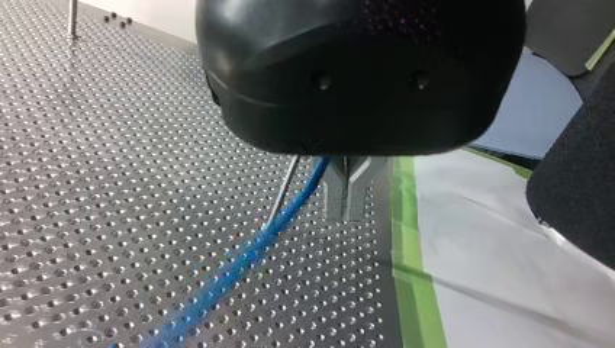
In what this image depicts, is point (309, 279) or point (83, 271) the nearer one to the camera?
point (83, 271)

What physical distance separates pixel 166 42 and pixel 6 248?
542mm

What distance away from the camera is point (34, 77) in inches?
22.81

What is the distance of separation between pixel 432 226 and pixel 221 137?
0.33 metres

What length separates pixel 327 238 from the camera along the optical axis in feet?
1.72

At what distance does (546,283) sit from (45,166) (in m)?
0.64

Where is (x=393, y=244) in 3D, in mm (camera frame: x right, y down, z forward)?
(103, 72, 558)

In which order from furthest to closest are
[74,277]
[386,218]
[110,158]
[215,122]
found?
[215,122], [386,218], [110,158], [74,277]

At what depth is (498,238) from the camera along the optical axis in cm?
67.5

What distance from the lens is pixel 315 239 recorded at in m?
0.51

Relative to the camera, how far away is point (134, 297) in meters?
0.37

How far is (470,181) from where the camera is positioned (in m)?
0.79

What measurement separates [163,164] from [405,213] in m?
0.33

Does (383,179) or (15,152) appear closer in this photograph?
(15,152)

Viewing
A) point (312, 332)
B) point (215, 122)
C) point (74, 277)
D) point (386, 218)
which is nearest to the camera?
point (74, 277)

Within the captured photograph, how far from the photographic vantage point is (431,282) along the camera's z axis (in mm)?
523

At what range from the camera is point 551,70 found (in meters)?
1.24

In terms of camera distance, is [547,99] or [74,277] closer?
[74,277]

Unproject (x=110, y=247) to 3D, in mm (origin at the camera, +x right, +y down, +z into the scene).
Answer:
(-186, 55, 408)

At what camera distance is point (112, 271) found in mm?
385

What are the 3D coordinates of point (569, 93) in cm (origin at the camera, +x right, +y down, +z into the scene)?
(66.9, -24.6, 115.3)

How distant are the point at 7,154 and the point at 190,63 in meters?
0.39

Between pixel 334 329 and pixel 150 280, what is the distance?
0.17 metres
